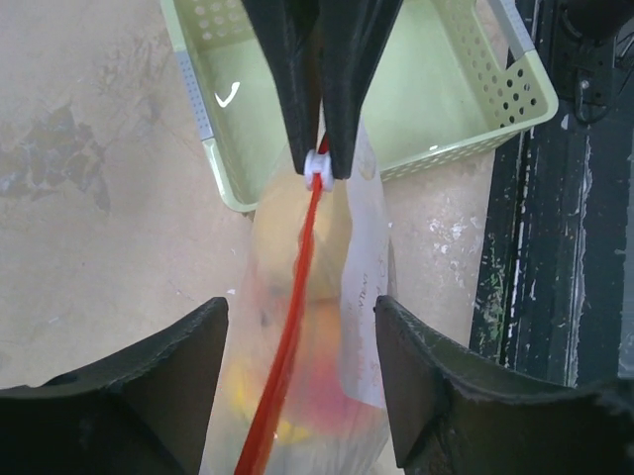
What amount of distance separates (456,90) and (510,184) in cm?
11.7

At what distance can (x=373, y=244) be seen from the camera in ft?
0.562

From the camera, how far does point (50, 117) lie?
1.221 feet

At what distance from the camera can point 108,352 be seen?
0.338 metres

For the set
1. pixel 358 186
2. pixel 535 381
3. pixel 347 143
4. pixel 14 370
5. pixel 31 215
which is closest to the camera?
pixel 535 381

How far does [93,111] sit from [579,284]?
51.2 cm

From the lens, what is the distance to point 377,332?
0.490 ft

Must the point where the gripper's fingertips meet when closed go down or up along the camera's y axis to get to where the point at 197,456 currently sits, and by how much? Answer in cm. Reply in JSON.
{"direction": "down", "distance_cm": 3.8}

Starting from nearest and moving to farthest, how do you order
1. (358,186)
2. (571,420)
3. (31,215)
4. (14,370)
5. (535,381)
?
(571,420), (535,381), (358,186), (14,370), (31,215)

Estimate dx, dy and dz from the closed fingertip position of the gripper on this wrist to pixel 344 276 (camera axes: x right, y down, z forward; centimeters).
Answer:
(1.7, -1.1, 0.2)

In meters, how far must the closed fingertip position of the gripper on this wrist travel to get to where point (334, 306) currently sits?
0.013

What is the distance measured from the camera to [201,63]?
1.260 feet

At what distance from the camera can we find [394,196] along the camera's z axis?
1.274ft

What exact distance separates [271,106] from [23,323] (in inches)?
11.96

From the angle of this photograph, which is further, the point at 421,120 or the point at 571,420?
the point at 421,120

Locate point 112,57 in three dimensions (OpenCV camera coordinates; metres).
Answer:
(-0.214, -0.187, 0.389)

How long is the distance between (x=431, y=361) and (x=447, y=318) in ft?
1.004

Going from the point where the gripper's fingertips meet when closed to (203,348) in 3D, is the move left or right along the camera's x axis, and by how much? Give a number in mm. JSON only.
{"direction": "left", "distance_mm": 28}

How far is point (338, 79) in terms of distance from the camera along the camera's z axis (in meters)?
0.115

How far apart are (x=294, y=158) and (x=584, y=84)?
0.435 metres

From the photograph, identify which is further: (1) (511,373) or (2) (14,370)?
(2) (14,370)

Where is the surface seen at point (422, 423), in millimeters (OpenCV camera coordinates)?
(23, 42, 88)

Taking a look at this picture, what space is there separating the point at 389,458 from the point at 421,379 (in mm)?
303

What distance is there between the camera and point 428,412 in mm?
83

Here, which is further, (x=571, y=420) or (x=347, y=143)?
(x=347, y=143)

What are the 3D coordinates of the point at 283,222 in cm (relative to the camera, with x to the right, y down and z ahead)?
(-1.8, -0.9, 18.4)

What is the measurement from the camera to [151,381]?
0.265 ft
